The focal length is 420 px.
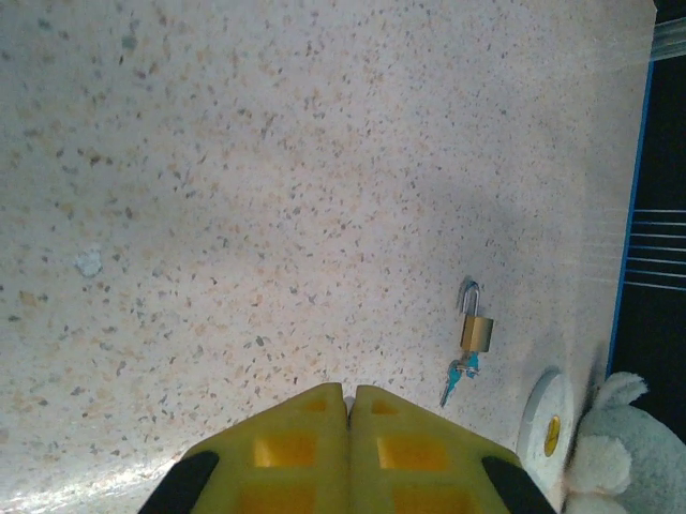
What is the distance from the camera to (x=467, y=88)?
0.881 feet

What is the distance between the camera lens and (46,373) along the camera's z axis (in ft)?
0.410

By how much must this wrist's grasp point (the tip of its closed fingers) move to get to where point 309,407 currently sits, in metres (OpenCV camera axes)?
(-0.008, -0.005, -0.013)

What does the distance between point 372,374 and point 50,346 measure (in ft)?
0.501

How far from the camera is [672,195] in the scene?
601 mm

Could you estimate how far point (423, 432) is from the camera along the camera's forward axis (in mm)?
71

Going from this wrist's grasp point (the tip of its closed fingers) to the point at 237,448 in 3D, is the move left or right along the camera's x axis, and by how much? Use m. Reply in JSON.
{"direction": "left", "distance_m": 0.018}

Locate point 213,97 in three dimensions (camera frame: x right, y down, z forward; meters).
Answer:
(-0.048, -0.058, 0.153)

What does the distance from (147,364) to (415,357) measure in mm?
160

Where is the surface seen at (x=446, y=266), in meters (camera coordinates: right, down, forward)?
(0.067, 0.006, 0.270)

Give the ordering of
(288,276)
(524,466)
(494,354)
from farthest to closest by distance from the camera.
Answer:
1. (524,466)
2. (494,354)
3. (288,276)

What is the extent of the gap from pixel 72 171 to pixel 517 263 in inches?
12.47

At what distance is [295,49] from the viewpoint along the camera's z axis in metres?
0.175

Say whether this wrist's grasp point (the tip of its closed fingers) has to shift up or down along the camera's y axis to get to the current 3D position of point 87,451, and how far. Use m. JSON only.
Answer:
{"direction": "down", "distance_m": 0.029}

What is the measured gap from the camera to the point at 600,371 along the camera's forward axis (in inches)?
22.01

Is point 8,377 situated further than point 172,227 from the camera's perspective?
No

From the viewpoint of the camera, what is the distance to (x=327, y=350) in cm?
20.5

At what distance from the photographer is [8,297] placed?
117 millimetres

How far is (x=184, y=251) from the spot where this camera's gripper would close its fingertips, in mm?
90

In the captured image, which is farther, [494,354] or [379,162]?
[494,354]

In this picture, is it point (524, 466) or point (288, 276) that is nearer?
point (288, 276)

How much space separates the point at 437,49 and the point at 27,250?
0.742ft

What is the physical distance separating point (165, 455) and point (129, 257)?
75mm

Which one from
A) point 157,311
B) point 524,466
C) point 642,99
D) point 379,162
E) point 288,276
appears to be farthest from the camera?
point 642,99

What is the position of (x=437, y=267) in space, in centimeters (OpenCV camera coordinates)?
(6.0, 0.7, 26.4)

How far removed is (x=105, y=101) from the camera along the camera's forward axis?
12.9 cm

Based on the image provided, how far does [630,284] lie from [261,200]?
2.151 feet
